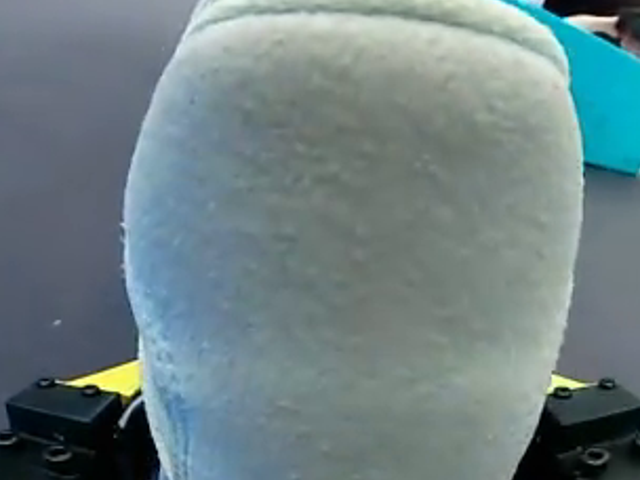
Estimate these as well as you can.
whats closer to the camera pixel x=601, y=234 or pixel x=464, y=312 Pixel x=464, y=312, it seems.
Which object, pixel x=617, y=289 or pixel x=114, y=453, has more distance to the camera? Pixel x=617, y=289 is further away.
Compute the depth of pixel x=72, y=177 in camera coordinates. Round it. About 8 inches from the camera.
From where this photo was taken, how far away is pixel x=108, y=3? Round it. 19 inches or so.
How far from the camera would you say pixel x=62, y=70 is? Round it. Depth: 12 inches.
